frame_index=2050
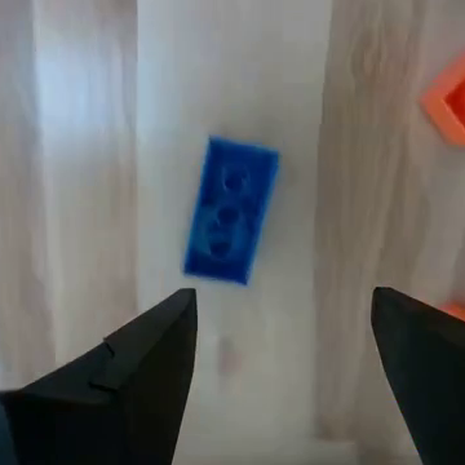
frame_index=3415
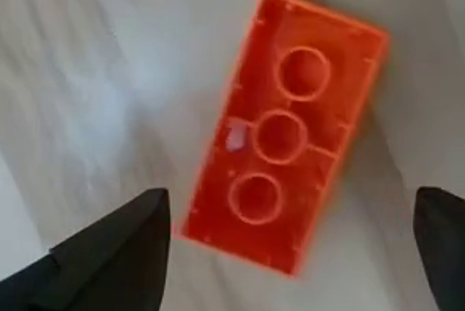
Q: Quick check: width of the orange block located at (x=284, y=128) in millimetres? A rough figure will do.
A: 30
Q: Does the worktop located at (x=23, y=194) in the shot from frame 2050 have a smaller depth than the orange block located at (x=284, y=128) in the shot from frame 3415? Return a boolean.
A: False
